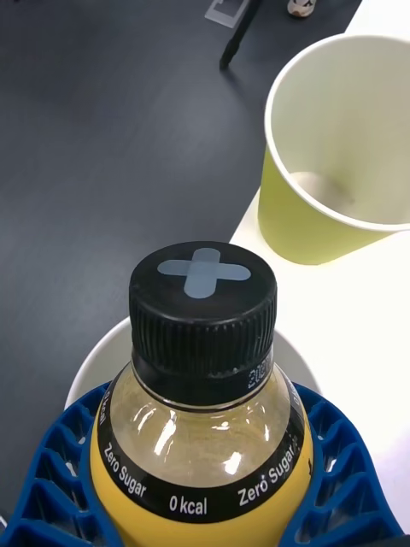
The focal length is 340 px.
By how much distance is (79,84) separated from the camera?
4.808ft

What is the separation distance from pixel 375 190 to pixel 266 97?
1.164m

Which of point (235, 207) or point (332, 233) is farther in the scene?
point (235, 207)

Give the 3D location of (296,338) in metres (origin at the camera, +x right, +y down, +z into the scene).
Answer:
(0.137, 0.092, 0.491)

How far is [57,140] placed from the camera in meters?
1.403

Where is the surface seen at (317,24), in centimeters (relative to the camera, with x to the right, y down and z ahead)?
(52.2, -115.0, 152.4)

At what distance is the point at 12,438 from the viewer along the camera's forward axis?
1.142 m

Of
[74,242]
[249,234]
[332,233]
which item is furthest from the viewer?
[74,242]

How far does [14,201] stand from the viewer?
4.399ft

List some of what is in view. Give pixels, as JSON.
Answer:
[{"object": "black cap", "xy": [203, 299]}]

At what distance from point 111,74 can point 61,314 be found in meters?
1.063

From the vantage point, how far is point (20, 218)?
132.5 centimetres

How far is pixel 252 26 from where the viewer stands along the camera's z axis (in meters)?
1.525

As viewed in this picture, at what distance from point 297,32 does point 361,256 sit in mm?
1479

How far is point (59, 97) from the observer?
1451mm

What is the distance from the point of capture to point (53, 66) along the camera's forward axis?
148.8 centimetres

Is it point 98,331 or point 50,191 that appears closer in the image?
point 98,331

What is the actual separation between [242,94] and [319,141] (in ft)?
3.759
